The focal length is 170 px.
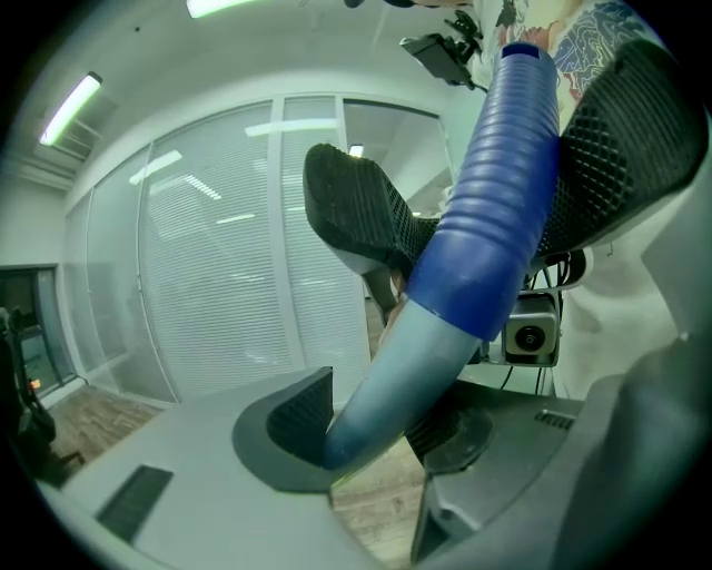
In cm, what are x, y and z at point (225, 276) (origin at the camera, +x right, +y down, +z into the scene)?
(-90.1, -4.9, 93.6)

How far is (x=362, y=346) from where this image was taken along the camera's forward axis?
117.6cm

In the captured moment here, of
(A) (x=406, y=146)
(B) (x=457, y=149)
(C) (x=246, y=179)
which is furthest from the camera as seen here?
(A) (x=406, y=146)

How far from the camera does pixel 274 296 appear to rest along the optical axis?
1.02 m

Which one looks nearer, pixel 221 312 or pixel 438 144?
pixel 221 312

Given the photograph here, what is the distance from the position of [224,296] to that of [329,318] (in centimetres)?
74.4

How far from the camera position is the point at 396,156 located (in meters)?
2.98

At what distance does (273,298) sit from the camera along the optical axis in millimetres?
1017

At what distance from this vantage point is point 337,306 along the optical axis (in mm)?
1113

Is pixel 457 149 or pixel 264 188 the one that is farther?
pixel 457 149

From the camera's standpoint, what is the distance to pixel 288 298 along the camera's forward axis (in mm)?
1038

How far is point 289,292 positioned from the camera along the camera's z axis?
1.04 m

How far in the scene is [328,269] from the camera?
1.08 meters

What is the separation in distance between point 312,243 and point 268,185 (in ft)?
1.66

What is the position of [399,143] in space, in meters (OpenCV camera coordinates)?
(0.773, -2.809, 2.712)

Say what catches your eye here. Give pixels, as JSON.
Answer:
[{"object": "grey pole", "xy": [389, 366]}, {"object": "blue grip", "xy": [490, 188]}]

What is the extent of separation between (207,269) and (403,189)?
3477mm

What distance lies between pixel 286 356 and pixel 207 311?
25.66 inches
